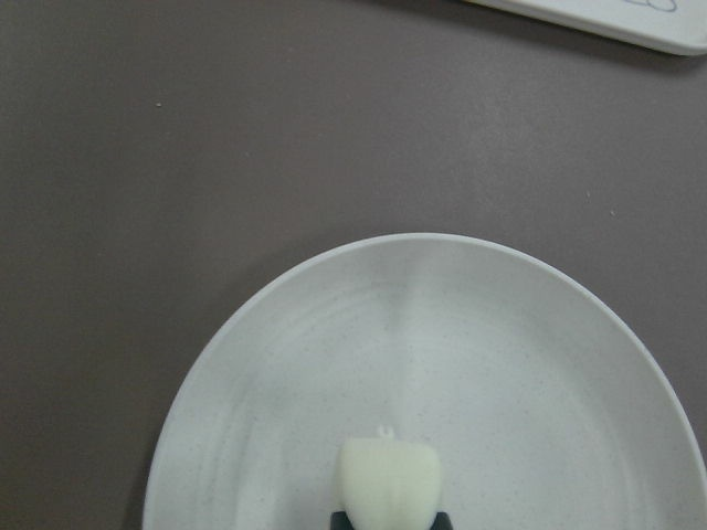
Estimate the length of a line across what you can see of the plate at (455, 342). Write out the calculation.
Physical size ≈ 17.8 cm
Edge pixels: (183, 382), (667, 382)
Size in the image = 667 − 183 = 484 px
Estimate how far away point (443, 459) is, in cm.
20.2
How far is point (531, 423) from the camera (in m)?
0.209
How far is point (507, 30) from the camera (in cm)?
27.6
